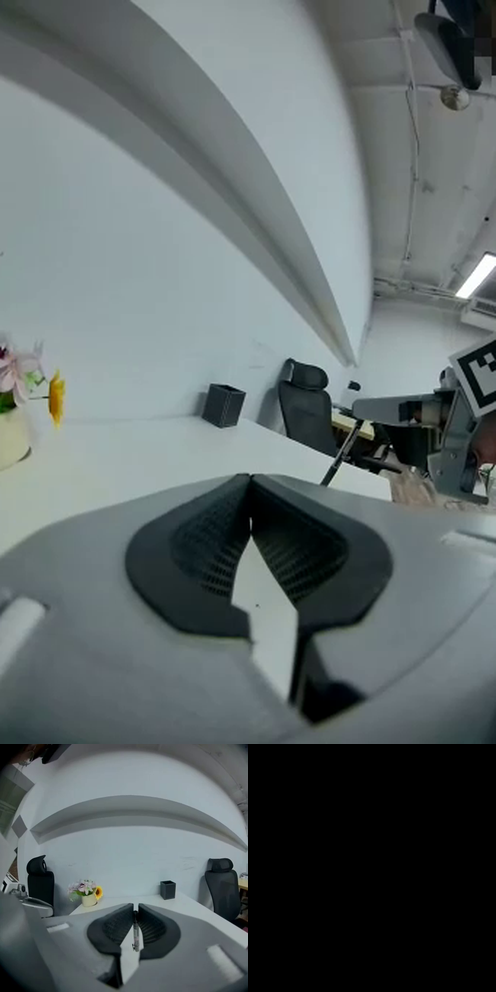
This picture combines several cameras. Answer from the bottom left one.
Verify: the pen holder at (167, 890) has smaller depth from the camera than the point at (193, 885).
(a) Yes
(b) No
a
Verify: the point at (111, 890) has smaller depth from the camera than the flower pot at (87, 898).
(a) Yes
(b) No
b
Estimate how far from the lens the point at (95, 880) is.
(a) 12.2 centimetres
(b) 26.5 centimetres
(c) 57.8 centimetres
c
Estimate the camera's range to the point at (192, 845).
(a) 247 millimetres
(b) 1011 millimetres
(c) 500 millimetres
c
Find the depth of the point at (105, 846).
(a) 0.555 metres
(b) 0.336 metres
a
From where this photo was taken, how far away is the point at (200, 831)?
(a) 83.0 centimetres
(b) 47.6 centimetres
b
